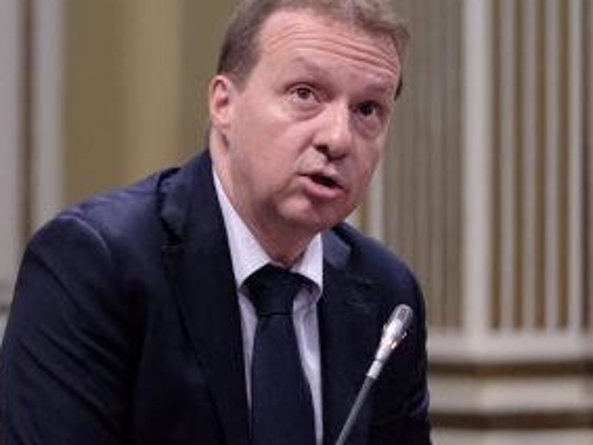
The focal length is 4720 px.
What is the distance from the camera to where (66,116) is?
35.2 feet

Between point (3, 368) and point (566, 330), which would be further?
point (566, 330)

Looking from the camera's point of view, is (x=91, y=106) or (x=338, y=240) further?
(x=91, y=106)

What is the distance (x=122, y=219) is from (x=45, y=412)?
0.31 m

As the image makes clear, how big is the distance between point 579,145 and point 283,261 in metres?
4.92

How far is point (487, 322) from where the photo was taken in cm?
961

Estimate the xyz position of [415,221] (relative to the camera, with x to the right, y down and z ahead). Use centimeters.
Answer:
(24, 0, 967)

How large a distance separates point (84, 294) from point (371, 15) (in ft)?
1.27

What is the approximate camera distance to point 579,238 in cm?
964

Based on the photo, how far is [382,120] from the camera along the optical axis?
15.0ft

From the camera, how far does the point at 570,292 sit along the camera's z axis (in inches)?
380

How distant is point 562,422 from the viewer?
9435 millimetres

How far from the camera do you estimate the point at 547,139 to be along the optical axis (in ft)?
31.5

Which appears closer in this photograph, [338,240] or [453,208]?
[338,240]

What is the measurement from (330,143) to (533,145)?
17.0 ft

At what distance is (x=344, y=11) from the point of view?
450 cm

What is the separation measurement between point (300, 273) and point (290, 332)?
8 centimetres

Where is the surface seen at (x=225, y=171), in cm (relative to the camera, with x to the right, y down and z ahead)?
(-7, -5, 476)

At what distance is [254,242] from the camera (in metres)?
4.72

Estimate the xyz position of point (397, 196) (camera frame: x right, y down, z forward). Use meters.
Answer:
(0.21, -0.05, 9.69)

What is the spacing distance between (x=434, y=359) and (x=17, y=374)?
16.9ft
